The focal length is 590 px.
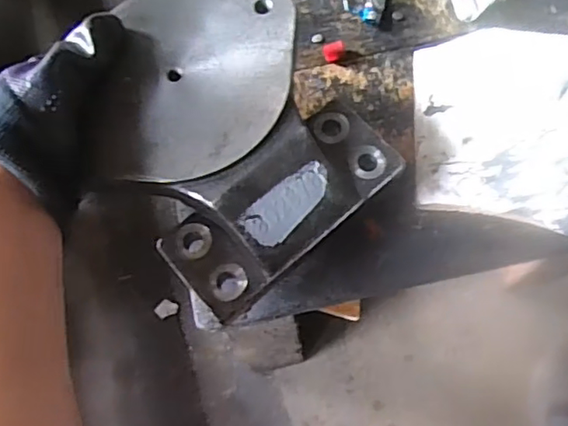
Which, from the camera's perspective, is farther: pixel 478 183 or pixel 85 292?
pixel 85 292

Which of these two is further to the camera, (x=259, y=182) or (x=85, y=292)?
(x=85, y=292)

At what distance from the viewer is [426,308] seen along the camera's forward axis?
27.02 inches

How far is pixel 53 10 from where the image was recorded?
0.786m

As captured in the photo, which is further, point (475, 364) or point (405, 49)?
point (475, 364)

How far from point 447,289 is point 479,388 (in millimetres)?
111

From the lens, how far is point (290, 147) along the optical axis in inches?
13.09

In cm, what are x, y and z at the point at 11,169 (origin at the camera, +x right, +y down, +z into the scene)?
(-13.0, -2.1, 28.0)

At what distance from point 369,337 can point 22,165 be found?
478 mm

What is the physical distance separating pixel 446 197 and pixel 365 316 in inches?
12.77

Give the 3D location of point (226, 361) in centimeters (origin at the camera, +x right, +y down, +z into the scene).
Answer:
(-6.3, 16.3, 65.8)

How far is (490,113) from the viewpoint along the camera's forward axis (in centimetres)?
40.2

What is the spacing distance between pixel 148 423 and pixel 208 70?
18.20 inches

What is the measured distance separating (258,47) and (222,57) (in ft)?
0.072

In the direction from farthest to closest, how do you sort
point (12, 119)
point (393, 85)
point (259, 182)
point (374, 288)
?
point (393, 85) > point (374, 288) > point (259, 182) > point (12, 119)

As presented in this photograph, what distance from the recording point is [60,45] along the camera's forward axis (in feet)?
1.046

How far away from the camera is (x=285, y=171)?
1.089ft

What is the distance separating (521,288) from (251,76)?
44.3cm

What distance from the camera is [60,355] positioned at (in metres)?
0.266

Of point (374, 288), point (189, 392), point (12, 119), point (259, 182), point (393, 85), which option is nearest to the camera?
point (12, 119)

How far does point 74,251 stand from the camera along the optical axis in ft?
2.237

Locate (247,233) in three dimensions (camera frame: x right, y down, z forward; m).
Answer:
(-0.020, 0.011, 0.328)

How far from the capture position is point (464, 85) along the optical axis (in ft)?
1.346
